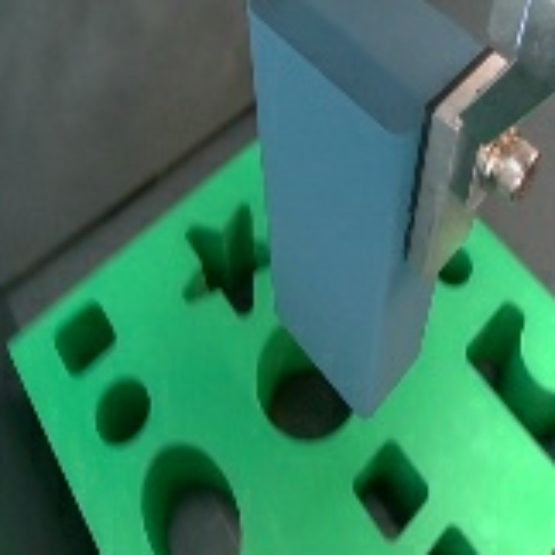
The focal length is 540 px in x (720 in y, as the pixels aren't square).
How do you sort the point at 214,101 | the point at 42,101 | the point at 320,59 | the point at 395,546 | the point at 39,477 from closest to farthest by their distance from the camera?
the point at 320,59 → the point at 395,546 → the point at 39,477 → the point at 42,101 → the point at 214,101

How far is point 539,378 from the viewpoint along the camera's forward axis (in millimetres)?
256

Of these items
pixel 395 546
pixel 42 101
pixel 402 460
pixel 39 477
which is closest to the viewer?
pixel 395 546

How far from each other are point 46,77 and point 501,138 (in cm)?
32.2

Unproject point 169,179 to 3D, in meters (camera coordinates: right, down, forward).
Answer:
(-0.077, -0.053, 0.392)

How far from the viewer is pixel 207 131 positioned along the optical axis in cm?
40.0

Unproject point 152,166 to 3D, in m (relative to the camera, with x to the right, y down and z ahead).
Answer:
(-0.088, -0.059, 0.388)

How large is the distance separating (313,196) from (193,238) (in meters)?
0.175

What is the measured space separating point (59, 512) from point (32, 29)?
22.2cm

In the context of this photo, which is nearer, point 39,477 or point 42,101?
point 39,477

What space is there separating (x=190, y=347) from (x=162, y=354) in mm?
14

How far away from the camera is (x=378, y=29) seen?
128 mm

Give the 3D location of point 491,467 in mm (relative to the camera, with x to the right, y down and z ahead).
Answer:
(99, 66, 241)

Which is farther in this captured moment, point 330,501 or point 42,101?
point 42,101

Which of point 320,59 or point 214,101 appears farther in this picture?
point 214,101

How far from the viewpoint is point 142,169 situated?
386mm

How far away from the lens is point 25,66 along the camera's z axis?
34.9 cm

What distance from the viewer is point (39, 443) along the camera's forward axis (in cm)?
29.2

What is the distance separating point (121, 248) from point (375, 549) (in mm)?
228

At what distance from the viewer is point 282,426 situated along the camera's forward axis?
31.0cm

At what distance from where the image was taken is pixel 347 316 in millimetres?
169

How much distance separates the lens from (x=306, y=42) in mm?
127

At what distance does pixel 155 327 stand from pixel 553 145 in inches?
11.77
